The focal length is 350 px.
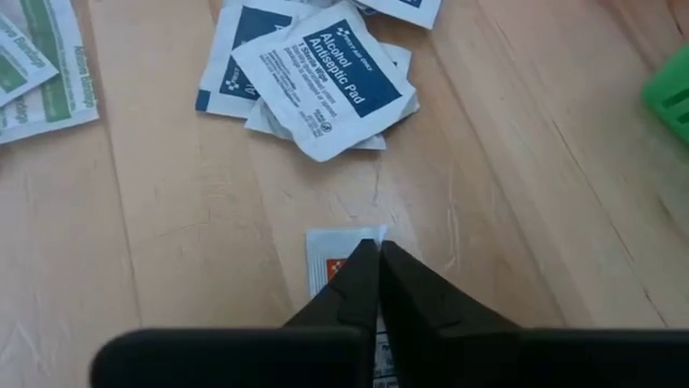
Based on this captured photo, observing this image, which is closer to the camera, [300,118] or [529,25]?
[300,118]

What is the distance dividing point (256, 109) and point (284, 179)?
25 mm

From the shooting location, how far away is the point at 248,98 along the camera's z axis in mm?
121

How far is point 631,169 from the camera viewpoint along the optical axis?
0.126 m

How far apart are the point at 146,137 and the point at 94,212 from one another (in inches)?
1.15

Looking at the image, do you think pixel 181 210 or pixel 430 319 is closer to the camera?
pixel 430 319

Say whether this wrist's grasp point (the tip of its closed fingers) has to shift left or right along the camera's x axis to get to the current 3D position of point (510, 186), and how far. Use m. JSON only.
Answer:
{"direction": "right", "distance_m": 0.047}

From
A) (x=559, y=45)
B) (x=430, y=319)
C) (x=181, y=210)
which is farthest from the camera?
(x=559, y=45)

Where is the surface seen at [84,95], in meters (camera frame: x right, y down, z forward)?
(-0.089, -0.033, 0.119)

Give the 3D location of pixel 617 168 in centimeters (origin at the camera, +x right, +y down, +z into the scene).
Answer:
(9.9, -0.9, 12.6)

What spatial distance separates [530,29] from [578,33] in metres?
0.020

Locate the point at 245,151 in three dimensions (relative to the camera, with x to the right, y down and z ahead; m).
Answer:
(-0.034, -0.014, 0.119)

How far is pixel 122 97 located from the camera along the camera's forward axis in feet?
0.397

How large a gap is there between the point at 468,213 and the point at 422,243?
19mm

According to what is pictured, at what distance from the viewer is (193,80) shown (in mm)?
124

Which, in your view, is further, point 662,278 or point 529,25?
point 529,25

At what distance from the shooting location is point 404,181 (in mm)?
120

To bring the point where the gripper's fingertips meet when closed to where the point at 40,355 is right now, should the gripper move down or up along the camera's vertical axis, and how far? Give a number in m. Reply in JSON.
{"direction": "down", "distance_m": 0.029}

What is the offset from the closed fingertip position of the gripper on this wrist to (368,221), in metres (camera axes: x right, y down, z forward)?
(-0.003, -0.009, 0.007)

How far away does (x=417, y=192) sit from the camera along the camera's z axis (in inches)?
4.71

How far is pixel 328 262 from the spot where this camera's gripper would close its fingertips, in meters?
0.016

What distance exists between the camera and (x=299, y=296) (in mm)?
110

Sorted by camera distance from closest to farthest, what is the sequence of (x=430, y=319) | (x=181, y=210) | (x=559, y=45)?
(x=430, y=319)
(x=181, y=210)
(x=559, y=45)

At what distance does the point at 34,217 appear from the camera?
0.362 feet

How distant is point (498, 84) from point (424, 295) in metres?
0.096

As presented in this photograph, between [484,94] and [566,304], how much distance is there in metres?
0.078

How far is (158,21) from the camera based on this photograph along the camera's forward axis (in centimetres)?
12.8
